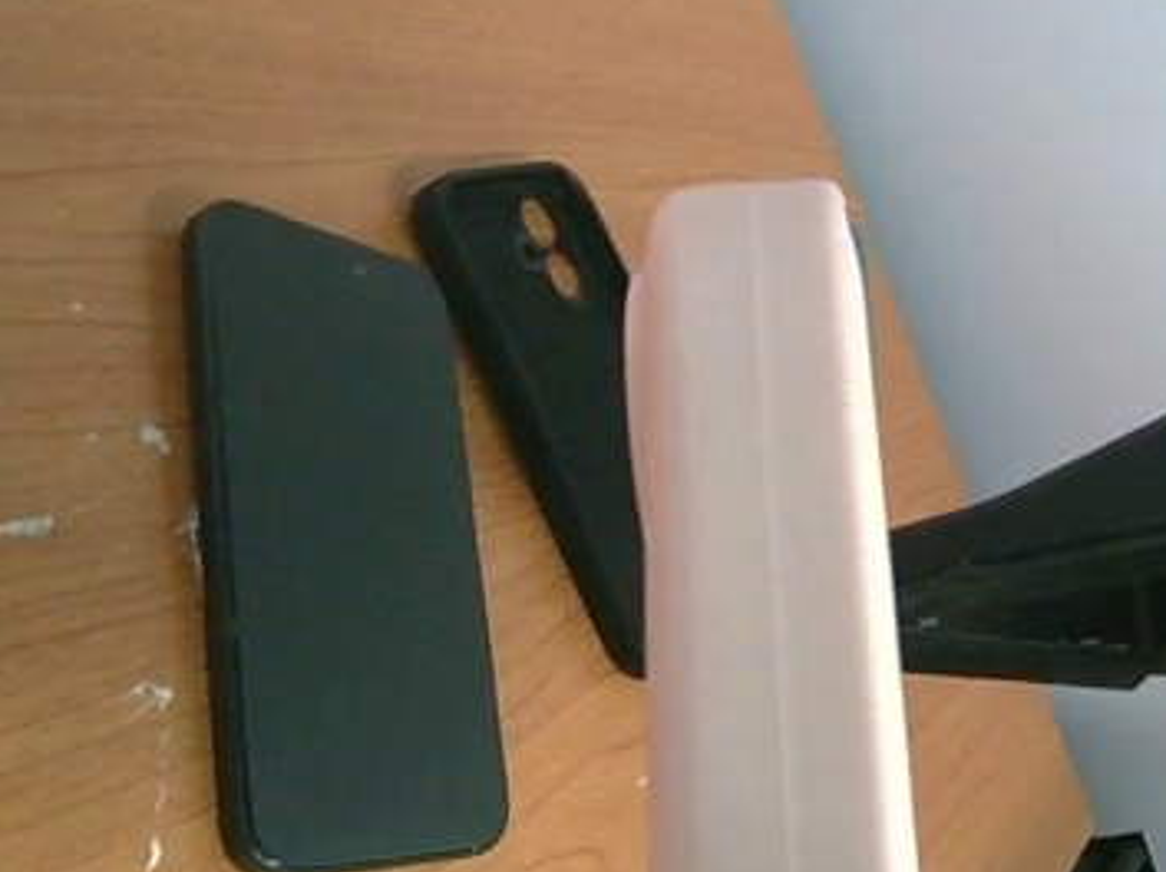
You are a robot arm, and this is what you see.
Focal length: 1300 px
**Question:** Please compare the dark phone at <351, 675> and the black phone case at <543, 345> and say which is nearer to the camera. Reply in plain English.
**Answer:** The dark phone is closer.

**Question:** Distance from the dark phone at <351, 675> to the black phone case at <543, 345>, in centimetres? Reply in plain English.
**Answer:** Somewhere around 12.9 cm.

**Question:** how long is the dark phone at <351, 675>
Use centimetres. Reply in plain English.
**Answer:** Around 14.6 cm, longest side.

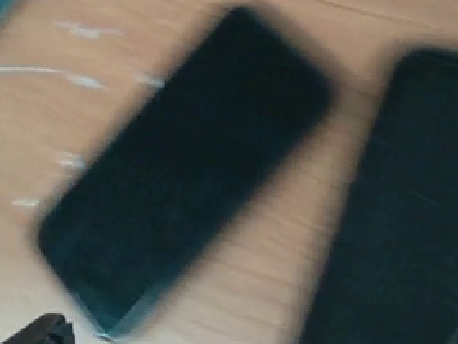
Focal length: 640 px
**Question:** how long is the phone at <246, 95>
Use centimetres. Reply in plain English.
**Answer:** Around 14.3 cm, longest side.

